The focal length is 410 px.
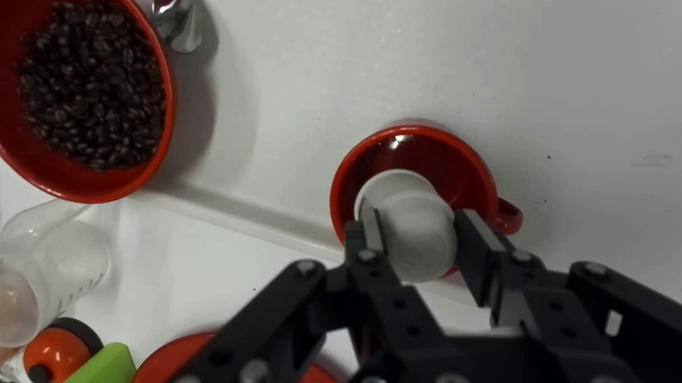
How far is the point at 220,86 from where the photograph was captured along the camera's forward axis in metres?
0.316

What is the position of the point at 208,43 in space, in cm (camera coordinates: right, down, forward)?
(-9.9, -11.2, 30.9)

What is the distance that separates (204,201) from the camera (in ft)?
1.089

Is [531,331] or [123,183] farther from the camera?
[123,183]

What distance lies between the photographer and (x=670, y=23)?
24.6 cm

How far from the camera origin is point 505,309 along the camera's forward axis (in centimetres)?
11.8

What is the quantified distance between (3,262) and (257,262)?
0.182 m

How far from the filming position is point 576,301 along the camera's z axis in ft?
0.329

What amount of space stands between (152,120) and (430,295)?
256 mm

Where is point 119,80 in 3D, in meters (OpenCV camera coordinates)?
(-0.164, -0.082, 0.305)

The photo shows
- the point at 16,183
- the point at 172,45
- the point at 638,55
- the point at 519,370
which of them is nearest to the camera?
the point at 519,370

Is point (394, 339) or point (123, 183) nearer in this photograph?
point (394, 339)

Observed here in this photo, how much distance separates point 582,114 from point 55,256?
1.308 ft

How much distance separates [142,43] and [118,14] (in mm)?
25

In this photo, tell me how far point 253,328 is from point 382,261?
0.149ft

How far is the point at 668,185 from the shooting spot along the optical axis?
0.889 ft

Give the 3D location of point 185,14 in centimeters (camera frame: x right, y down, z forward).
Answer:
(-10.8, -12.3, 28.5)

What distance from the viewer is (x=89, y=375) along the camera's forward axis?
37.7 cm

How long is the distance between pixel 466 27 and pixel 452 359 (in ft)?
0.801

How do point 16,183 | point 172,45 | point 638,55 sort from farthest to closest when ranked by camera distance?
1. point 16,183
2. point 172,45
3. point 638,55

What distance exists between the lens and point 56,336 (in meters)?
0.395

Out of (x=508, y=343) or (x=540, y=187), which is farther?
(x=540, y=187)

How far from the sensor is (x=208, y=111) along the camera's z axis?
32.4cm
